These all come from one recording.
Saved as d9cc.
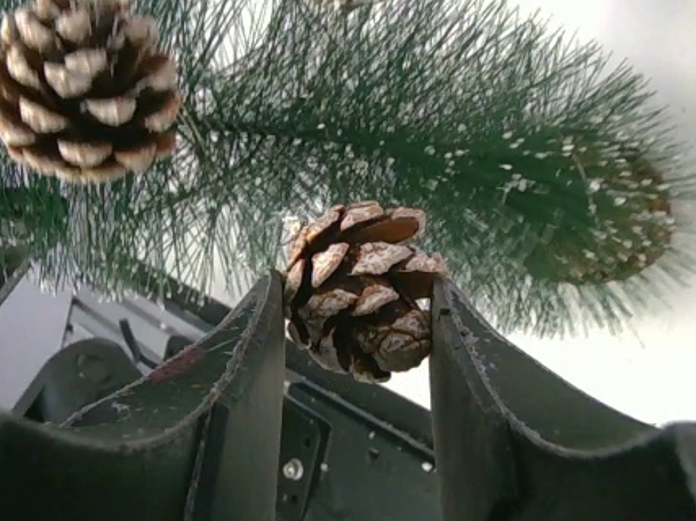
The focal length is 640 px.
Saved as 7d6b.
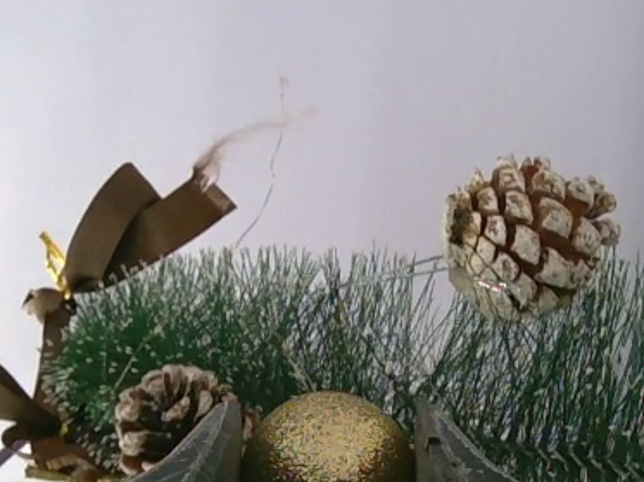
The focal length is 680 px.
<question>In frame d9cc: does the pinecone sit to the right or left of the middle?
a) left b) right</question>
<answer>a</answer>
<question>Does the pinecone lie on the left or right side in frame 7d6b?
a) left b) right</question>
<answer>b</answer>
